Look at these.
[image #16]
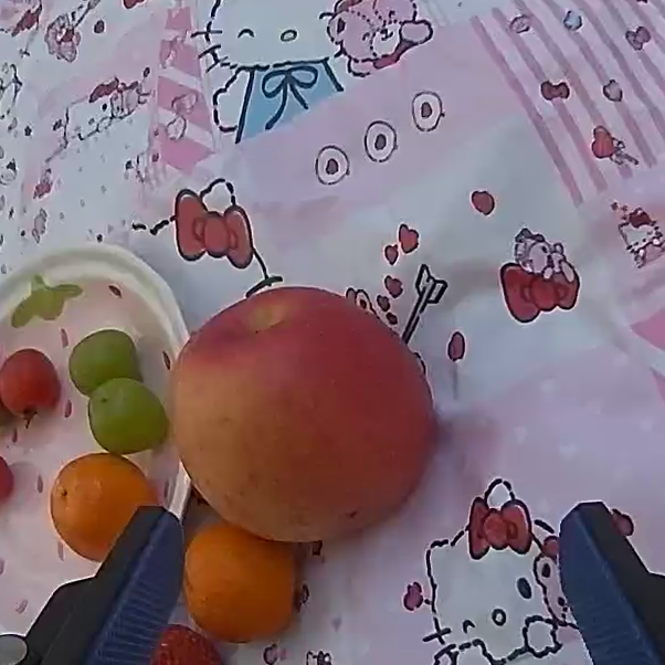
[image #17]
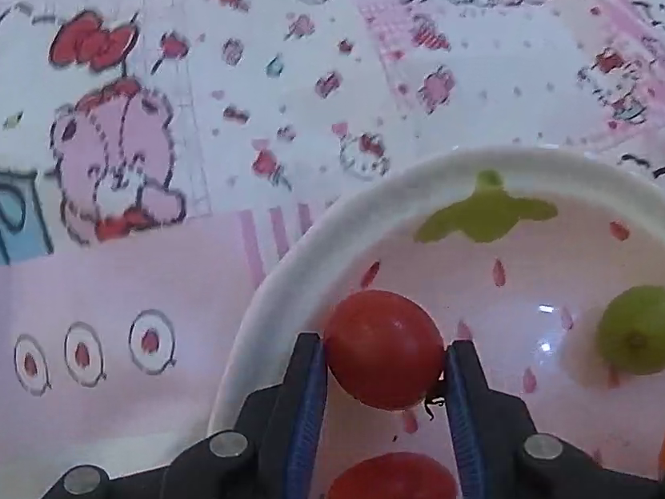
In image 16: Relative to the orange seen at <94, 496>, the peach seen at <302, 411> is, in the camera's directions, 9 centimeters to the right, 4 centimeters up and 6 centimeters back.
